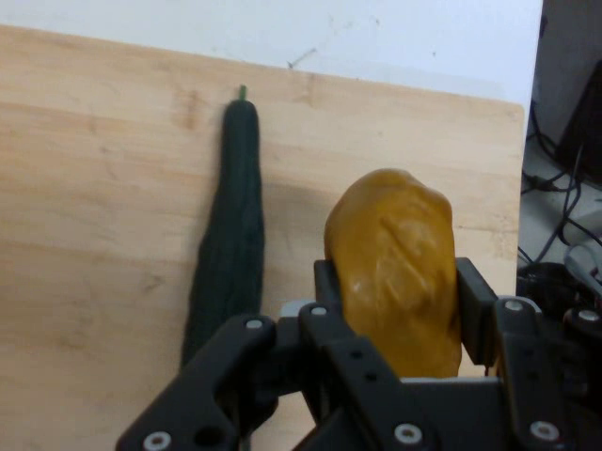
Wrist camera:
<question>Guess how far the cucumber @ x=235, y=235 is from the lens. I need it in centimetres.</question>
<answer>about 27.8 centimetres</answer>
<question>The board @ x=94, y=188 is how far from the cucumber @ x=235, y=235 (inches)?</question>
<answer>about 3.2 inches</answer>
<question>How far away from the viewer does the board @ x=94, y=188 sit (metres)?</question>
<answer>about 0.298 metres</answer>
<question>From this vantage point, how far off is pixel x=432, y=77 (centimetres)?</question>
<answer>about 34.6 centimetres</answer>
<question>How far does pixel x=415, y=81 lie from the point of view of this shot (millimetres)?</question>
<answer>about 346 millimetres</answer>
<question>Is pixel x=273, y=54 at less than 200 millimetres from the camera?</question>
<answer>nope</answer>
